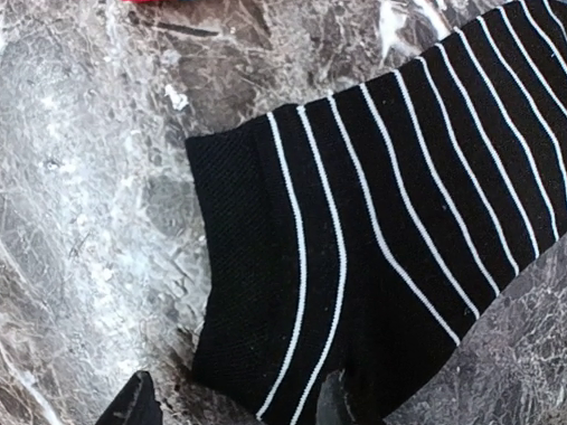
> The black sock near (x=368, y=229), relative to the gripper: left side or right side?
right
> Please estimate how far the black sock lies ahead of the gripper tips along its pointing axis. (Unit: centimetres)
3.6 centimeters
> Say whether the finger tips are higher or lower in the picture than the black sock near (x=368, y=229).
lower
